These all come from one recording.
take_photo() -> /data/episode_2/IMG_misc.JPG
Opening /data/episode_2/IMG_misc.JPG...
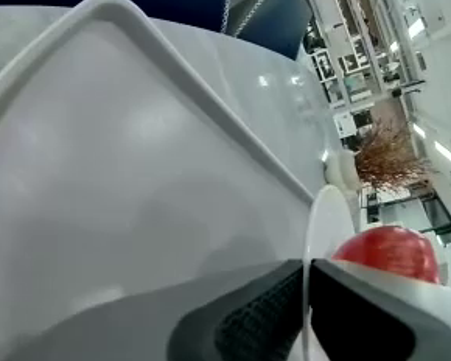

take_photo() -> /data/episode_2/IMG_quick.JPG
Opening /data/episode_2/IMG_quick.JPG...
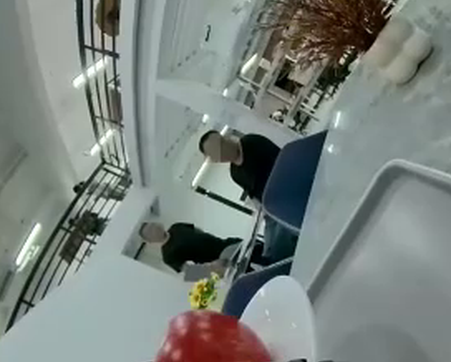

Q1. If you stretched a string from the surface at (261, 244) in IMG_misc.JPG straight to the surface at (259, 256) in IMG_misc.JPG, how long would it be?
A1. 13 millimetres.

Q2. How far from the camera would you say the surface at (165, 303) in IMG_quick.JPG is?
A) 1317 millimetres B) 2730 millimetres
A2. B

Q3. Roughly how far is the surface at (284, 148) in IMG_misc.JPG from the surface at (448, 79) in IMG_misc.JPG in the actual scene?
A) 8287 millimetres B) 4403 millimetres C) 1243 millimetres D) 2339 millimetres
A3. B

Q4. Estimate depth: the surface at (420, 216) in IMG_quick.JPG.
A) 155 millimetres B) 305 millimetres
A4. A

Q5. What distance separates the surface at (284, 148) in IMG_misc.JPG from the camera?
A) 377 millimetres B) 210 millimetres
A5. A

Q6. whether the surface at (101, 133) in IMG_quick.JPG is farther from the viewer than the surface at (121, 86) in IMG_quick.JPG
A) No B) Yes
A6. B

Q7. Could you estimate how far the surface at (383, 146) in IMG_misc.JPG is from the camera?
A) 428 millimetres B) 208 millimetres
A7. A

